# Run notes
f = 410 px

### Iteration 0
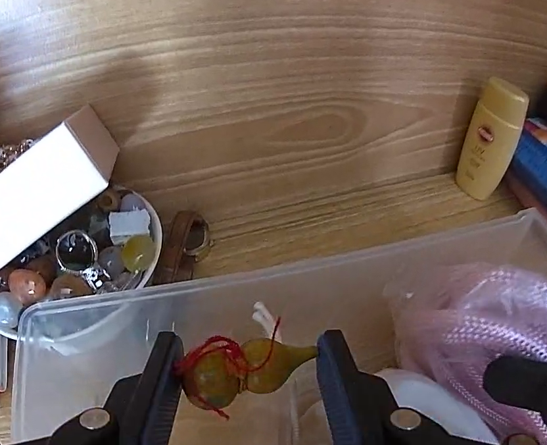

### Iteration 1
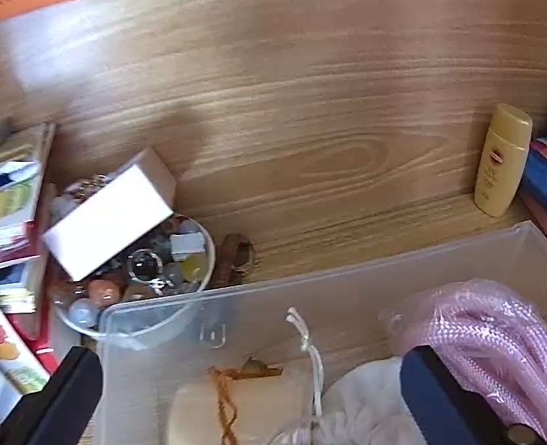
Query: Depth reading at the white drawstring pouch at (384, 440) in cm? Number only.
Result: 12.2
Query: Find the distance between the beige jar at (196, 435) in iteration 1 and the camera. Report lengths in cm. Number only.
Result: 15.1
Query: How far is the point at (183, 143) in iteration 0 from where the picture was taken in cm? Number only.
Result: 23.0
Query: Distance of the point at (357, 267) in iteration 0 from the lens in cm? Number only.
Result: 15.9
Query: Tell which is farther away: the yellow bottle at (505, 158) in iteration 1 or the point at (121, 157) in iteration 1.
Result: yellow bottle at (505, 158) in iteration 1
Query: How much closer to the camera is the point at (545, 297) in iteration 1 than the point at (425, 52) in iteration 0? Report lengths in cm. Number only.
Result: 4.5
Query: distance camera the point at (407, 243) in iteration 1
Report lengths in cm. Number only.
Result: 31.8
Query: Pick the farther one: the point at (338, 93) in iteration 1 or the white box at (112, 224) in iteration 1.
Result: point at (338, 93) in iteration 1
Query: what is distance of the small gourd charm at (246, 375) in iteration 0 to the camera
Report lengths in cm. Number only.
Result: 10.2
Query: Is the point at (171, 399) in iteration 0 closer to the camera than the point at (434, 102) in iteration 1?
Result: yes
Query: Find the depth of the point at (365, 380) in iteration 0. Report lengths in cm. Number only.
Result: 9.1
